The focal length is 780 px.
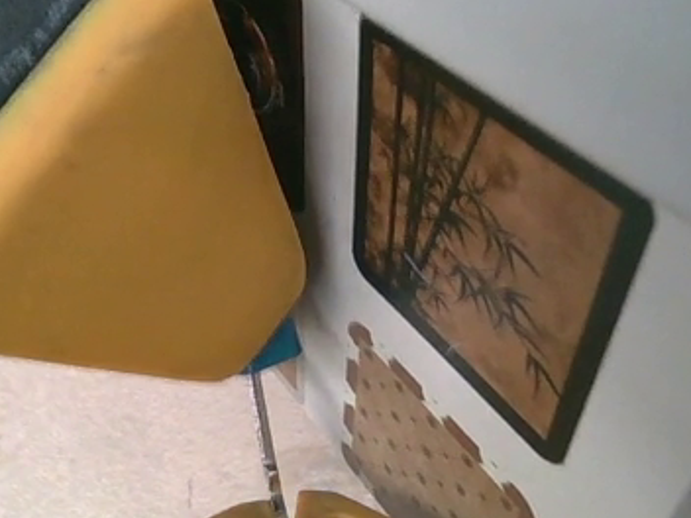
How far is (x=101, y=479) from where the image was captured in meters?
0.190

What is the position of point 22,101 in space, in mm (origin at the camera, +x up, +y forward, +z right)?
(11, 53, -23)

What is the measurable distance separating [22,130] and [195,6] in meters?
0.016

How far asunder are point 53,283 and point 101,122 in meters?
0.013

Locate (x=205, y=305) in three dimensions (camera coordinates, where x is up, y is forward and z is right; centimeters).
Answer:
(-0.4, 7.1, -1.3)

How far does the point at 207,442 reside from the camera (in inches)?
7.49

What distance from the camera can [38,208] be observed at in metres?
0.054

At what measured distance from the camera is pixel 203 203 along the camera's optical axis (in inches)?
2.56

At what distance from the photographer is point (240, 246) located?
0.071m

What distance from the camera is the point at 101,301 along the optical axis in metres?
0.061

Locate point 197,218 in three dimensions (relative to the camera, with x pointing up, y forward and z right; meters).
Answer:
(0.003, 0.065, -0.013)

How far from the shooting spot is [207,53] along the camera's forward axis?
59 mm

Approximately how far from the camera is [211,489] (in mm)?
185

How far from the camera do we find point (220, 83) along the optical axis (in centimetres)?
6.1
